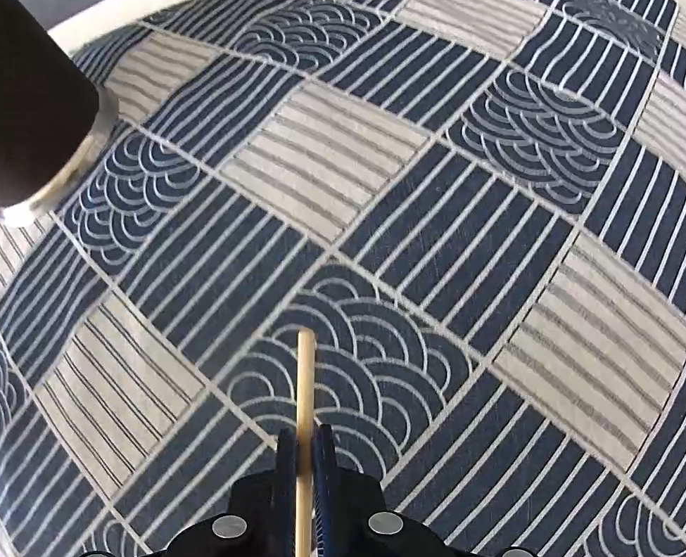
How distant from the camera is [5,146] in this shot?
17.6 centimetres

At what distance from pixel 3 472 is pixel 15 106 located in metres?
0.20

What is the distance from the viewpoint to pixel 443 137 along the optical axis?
191 mm

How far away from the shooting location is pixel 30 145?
0.19 metres

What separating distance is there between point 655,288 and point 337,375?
142 mm

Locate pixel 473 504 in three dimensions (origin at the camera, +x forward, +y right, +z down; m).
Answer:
(0.133, 0.049, 0.078)

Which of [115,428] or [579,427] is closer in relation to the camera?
[579,427]

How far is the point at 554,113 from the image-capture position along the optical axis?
18.9 centimetres

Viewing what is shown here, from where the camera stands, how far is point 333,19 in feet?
0.78

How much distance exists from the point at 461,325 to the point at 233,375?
3.56 inches

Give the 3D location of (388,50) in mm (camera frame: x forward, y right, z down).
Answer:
(219, 28, -128)

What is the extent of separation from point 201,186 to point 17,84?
0.12m

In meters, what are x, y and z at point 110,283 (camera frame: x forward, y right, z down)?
(0.190, -0.113, 0.000)

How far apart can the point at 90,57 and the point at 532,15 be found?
32.2cm

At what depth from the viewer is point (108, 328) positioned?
18.0cm

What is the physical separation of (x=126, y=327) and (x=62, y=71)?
160mm

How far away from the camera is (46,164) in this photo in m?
0.20

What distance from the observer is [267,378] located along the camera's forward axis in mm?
161

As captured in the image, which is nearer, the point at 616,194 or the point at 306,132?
the point at 616,194

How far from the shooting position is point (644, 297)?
5.93 inches

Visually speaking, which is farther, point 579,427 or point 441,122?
point 441,122

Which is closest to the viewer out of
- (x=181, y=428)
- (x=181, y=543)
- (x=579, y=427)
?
(x=181, y=543)

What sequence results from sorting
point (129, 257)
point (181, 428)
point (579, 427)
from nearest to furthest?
point (579, 427), point (181, 428), point (129, 257)
